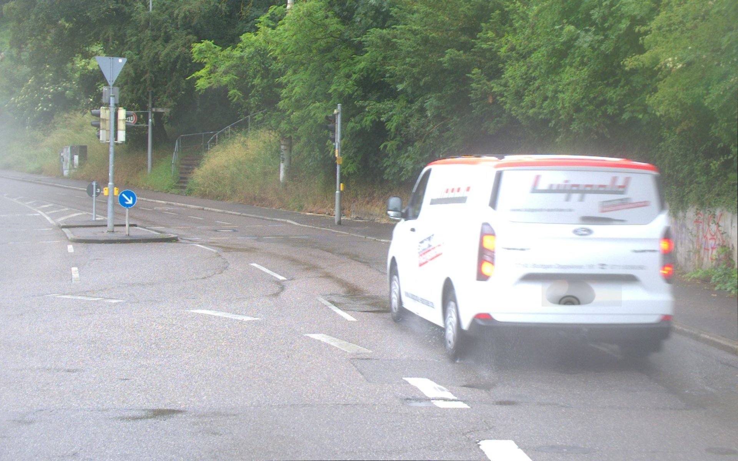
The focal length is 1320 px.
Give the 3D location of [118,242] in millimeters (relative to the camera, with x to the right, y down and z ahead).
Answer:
(-5599, 377, 29713)

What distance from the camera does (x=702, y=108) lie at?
1966 centimetres

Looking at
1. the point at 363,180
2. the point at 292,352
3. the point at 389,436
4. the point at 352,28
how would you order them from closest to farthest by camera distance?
1. the point at 389,436
2. the point at 292,352
3. the point at 352,28
4. the point at 363,180

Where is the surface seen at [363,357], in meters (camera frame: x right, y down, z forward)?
(-0.03, 1.24, 12.47)

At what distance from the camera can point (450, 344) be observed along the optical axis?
13187 millimetres

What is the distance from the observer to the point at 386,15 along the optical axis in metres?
35.7

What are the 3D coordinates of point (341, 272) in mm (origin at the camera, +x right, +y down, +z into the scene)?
(-438, 809, 23090)

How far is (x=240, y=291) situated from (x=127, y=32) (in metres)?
37.5

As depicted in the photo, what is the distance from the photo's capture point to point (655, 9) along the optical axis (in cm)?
2052

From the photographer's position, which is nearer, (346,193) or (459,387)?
(459,387)

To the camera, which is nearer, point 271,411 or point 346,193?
point 271,411

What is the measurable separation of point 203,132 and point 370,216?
21467 millimetres

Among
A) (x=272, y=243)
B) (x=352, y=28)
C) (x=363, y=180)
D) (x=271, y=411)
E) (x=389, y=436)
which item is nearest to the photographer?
(x=389, y=436)

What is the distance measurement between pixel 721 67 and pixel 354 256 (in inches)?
391

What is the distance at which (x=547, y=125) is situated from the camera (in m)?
25.2

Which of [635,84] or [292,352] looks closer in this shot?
[292,352]

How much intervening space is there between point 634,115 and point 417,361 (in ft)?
38.9

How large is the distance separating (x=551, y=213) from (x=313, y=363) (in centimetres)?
276

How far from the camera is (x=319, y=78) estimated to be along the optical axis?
3718cm

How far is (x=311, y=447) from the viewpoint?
8.23 meters

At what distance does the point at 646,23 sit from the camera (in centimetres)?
2166

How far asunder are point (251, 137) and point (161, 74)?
5.20 m

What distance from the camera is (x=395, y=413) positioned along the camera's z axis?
951 centimetres
